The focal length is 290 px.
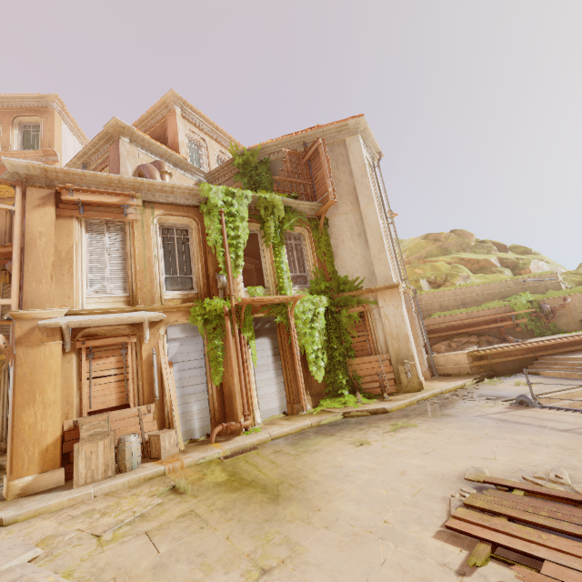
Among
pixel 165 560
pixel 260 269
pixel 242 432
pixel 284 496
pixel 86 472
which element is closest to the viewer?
pixel 165 560

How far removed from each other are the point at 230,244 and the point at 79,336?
5.73 meters

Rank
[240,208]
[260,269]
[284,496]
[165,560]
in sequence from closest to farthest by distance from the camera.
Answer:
[165,560] < [284,496] < [240,208] < [260,269]

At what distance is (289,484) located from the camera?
226 inches

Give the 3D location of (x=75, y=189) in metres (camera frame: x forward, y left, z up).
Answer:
(9.18, 6.81, 3.20)

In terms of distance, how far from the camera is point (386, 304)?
12.7 meters

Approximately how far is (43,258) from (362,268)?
1165 centimetres

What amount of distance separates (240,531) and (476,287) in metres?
18.5

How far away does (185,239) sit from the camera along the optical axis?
1136cm

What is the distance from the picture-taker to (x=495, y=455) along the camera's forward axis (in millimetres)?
5570

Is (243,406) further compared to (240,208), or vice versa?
(240,208)

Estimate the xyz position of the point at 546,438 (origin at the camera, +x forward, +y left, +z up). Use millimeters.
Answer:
(5914, -5203, -3003)

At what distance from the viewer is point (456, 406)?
9367 mm

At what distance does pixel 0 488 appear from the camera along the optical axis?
310 inches

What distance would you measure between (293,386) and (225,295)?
14.6ft

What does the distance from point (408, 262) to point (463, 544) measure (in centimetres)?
2758

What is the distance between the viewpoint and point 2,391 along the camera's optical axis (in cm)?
1316

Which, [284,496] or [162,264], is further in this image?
[162,264]

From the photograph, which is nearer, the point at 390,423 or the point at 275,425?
the point at 390,423

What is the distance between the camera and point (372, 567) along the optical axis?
3312mm

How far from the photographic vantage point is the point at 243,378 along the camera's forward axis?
10016 mm

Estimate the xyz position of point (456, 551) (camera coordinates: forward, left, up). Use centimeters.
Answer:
(335, -191, -300)

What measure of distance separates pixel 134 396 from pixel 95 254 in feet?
15.7
